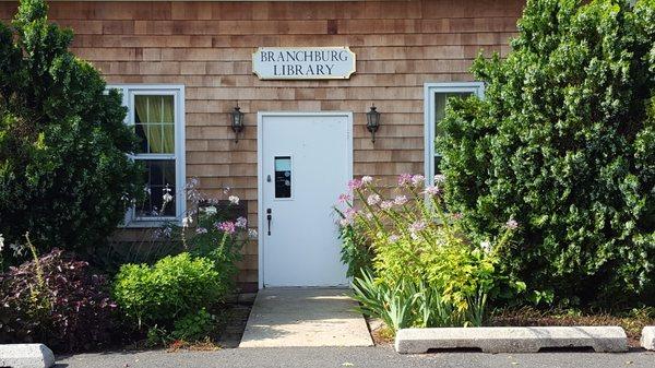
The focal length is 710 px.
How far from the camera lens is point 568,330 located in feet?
19.4

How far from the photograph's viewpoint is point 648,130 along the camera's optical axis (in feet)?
20.8

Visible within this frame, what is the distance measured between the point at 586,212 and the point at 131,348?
13.9 ft

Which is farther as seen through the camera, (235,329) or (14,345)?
(235,329)

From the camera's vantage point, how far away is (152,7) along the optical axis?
8398 millimetres

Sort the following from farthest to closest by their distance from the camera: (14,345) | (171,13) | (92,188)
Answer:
(171,13), (92,188), (14,345)

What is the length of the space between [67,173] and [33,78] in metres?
0.99

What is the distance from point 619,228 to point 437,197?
180 cm

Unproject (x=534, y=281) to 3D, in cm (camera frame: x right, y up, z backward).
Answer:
(200, -94, -681)

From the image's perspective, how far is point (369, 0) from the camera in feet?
27.7

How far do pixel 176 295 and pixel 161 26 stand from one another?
3667mm

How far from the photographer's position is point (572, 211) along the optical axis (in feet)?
21.3

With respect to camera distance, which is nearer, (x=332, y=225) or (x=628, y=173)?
(x=628, y=173)

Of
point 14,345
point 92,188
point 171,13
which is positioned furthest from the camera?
point 171,13

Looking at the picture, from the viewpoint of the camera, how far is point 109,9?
8.39m

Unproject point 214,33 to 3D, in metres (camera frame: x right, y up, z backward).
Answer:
(-1.35, 1.80, -8.41)

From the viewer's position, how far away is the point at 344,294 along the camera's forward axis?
816 cm

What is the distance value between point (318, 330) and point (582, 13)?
12.4ft

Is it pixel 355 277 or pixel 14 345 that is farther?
pixel 355 277

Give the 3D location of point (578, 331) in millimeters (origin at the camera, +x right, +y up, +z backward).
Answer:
(2086, -1227, -5879)

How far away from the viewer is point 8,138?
644 cm

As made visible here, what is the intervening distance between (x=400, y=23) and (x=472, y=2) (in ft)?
2.97

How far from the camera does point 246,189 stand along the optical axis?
8.42 metres
